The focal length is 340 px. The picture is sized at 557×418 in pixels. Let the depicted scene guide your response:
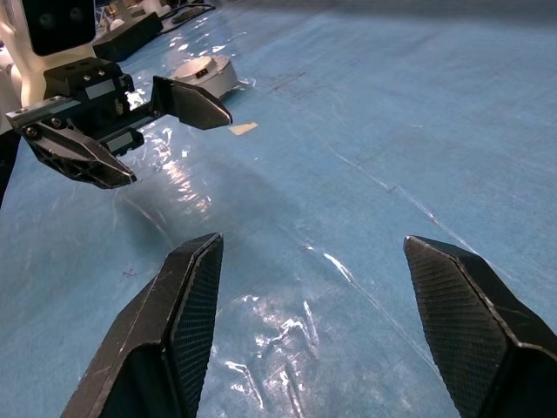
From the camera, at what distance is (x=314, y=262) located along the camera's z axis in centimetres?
19.8

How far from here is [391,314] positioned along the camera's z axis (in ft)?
0.529

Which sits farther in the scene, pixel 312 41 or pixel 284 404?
pixel 312 41

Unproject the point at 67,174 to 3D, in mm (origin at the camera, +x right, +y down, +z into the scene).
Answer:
(-115, -21, 192)

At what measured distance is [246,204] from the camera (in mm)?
259

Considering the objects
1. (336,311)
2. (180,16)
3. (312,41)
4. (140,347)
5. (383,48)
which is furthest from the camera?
(180,16)

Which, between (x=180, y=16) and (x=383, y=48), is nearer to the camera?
(x=383, y=48)

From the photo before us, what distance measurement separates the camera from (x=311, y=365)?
15.7 cm

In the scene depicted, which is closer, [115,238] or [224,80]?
[115,238]

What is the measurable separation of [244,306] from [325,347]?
51mm

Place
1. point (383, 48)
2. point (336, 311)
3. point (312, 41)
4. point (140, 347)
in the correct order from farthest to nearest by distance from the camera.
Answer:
point (312, 41), point (383, 48), point (336, 311), point (140, 347)

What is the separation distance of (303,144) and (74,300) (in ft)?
0.695

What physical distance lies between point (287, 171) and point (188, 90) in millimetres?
94

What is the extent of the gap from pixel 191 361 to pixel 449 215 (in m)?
0.168

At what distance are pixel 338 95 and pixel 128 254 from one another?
0.239 m

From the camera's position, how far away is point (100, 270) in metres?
0.260

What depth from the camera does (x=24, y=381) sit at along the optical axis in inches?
8.09

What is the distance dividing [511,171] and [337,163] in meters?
0.109

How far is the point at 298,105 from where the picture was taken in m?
0.348

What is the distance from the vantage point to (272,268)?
0.670 feet

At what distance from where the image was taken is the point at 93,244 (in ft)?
0.950

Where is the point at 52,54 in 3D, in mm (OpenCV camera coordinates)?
(-131, -94, 202)

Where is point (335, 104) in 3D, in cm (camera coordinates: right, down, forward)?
(5.9, -10.2, 32.5)
